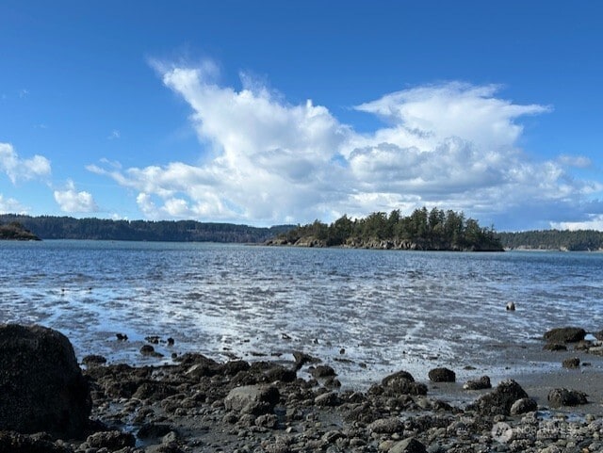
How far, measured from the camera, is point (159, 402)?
548 inches

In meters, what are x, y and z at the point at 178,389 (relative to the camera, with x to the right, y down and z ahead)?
(-3.48, 4.61, 15.19)

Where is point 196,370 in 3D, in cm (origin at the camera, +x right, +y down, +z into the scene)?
(-339, 465, 1731)

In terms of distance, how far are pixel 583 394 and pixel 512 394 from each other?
248 centimetres

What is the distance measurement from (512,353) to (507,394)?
9.20m

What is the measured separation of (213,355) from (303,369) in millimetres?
4185

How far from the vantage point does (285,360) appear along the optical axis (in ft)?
65.8

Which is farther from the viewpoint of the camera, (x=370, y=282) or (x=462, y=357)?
(x=370, y=282)

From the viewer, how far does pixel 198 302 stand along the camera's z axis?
3672 centimetres

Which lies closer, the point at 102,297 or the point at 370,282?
the point at 102,297

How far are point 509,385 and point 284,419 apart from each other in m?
6.08

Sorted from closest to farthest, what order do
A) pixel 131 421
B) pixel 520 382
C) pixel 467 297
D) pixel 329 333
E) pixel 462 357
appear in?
pixel 131 421 < pixel 520 382 < pixel 462 357 < pixel 329 333 < pixel 467 297

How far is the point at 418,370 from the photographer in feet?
60.8

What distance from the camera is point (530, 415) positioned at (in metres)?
12.8

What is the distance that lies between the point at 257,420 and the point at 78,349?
39.5 ft

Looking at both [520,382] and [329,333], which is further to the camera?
[329,333]

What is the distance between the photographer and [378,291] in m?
47.9

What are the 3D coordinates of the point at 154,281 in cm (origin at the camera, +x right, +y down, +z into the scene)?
(-1491, 552, 5425)

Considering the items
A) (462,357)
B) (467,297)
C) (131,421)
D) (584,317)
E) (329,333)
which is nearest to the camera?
(131,421)

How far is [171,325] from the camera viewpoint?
89.6 ft

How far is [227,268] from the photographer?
78.4 metres

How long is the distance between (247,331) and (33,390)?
615 inches

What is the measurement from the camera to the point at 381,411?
13.1m
